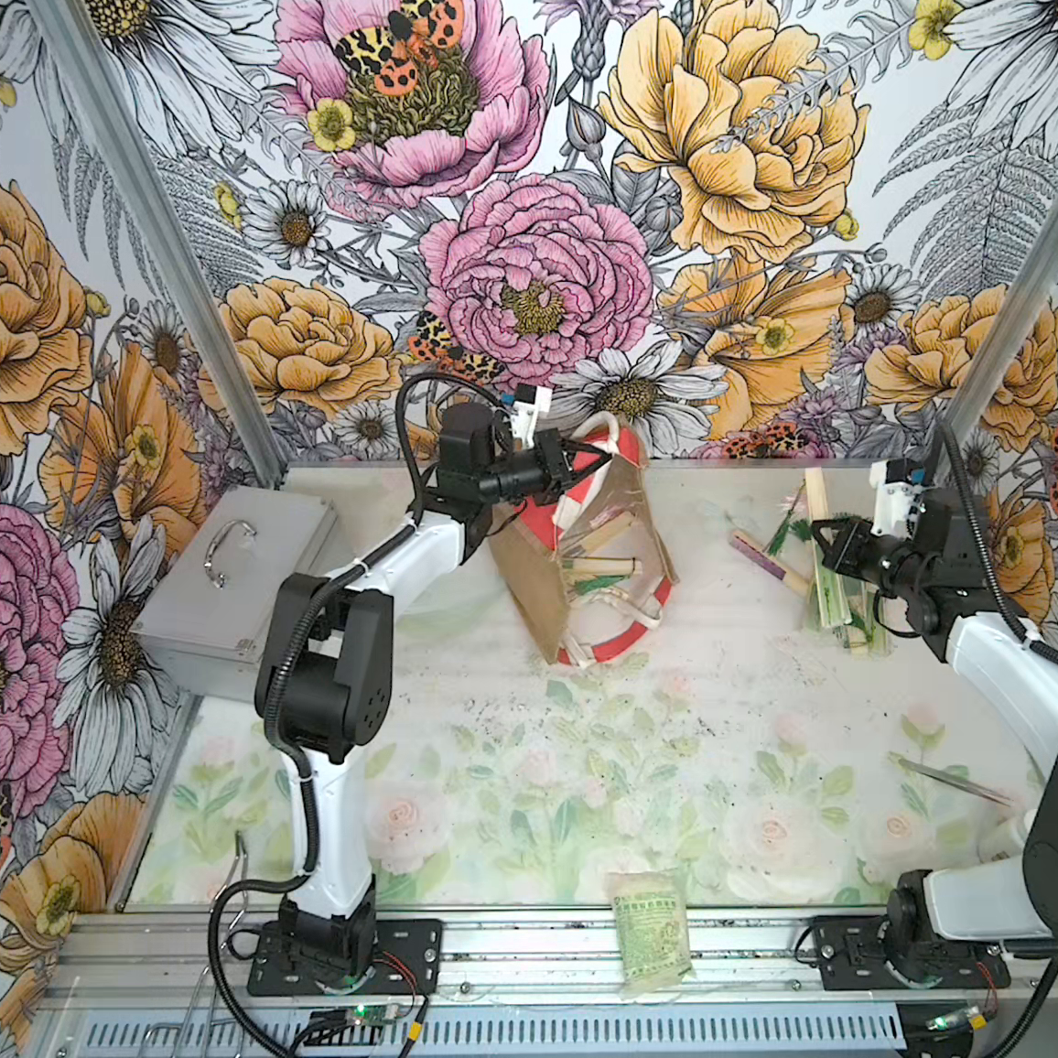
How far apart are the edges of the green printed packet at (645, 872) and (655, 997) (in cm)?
11.8
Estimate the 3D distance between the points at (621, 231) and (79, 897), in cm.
105.0
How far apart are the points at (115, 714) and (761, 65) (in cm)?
109.8
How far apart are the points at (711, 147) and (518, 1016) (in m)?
1.024
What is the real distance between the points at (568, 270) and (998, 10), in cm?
56.6
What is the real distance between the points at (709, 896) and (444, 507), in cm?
53.6
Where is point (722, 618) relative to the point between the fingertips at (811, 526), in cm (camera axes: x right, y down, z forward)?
-8.0, 13.7, 16.0
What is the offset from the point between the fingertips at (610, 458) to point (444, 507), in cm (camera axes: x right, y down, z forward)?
-18.6, 6.6, -13.2
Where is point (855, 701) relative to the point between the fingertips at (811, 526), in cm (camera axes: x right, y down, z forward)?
8.3, 23.9, 6.8
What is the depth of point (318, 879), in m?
0.621
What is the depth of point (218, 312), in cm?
102.9
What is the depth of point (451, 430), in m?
0.746
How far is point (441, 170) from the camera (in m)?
0.892
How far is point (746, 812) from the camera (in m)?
0.863
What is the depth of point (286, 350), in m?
1.086
